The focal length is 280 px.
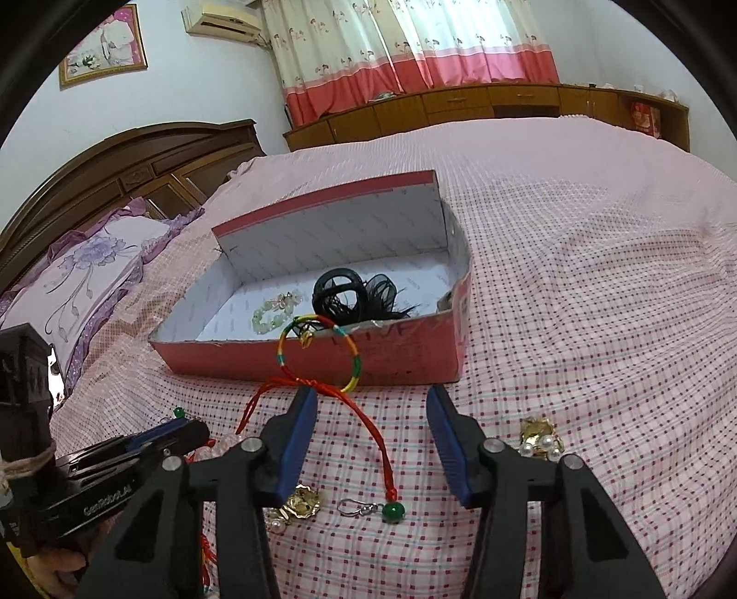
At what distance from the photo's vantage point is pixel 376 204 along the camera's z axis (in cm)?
25.1

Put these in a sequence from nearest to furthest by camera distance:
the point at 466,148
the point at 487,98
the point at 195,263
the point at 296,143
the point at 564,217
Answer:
the point at 564,217 < the point at 195,263 < the point at 466,148 < the point at 487,98 < the point at 296,143

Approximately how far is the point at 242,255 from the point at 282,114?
235.3 centimetres

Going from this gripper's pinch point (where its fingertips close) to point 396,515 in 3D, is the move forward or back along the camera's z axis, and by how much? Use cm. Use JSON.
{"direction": "back", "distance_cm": 3.0}

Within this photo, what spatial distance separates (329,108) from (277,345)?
2.451 meters

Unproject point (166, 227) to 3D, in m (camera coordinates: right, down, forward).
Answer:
(-0.633, -0.287, 0.677)

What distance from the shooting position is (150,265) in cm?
52.1

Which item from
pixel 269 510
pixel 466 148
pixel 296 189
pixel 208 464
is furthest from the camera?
pixel 296 189

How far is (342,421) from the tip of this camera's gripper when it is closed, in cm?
2.9

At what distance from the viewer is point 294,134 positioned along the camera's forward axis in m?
1.915

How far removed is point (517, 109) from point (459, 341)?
2.318 metres

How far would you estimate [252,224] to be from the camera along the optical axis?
28.5 cm

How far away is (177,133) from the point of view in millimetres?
916

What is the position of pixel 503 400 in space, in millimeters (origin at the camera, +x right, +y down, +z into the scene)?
(68, 41, 129)

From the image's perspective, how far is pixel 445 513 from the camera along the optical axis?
96 millimetres

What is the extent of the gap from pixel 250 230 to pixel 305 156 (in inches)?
38.12

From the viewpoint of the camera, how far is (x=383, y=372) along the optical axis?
0.157 meters

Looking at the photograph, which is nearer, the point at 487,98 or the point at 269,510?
the point at 269,510

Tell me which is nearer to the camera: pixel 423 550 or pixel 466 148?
pixel 423 550

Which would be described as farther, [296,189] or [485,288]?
[296,189]

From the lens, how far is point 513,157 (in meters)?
0.424

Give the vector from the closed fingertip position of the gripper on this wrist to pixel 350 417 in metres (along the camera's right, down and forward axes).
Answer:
(-0.012, 0.016, 0.017)

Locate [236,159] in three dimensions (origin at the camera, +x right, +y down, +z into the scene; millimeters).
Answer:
(-743, -893, 1263)

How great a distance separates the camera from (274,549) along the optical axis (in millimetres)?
94

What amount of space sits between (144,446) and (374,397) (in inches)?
5.48

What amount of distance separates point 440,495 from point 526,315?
12.7 centimetres

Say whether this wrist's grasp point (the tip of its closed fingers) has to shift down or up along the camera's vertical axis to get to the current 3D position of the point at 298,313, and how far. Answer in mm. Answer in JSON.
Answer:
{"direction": "up", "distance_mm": 43}
